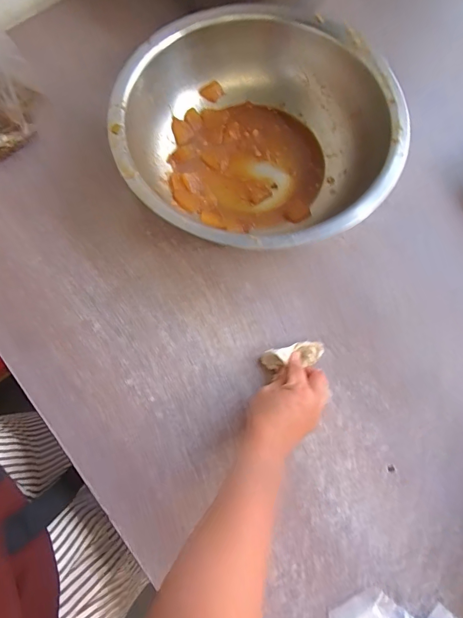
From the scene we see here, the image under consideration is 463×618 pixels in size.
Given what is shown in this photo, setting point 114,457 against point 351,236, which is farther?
point 351,236

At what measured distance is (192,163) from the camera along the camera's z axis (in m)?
0.59

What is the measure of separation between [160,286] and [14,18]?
63.6 centimetres

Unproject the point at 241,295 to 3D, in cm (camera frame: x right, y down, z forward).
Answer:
(1.3, -2.1, 53.6)

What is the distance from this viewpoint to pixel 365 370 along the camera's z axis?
20.74 inches

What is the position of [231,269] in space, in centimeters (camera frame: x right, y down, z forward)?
(-0.1, -5.9, 54.2)

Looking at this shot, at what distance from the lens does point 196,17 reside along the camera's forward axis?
0.53 m

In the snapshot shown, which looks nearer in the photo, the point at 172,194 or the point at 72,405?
the point at 72,405

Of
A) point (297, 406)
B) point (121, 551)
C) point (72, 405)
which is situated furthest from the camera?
point (121, 551)

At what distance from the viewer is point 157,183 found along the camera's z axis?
1.867ft

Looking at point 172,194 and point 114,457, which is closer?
point 114,457

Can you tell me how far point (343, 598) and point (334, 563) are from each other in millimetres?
34

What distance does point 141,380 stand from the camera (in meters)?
0.50

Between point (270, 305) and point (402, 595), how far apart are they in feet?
1.23

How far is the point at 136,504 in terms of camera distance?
1.498 ft

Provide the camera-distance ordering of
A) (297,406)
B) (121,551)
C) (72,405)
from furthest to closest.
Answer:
(121,551) > (72,405) > (297,406)

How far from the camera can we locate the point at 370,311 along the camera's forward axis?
0.55 metres

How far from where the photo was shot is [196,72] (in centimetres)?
57.7

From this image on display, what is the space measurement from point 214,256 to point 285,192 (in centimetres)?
16.3

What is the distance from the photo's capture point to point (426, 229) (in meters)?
0.58

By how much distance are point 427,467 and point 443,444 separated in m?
0.04

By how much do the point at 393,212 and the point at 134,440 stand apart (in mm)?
498

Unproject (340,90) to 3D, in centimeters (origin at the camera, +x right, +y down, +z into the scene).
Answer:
(17.5, -35.2, 58.6)
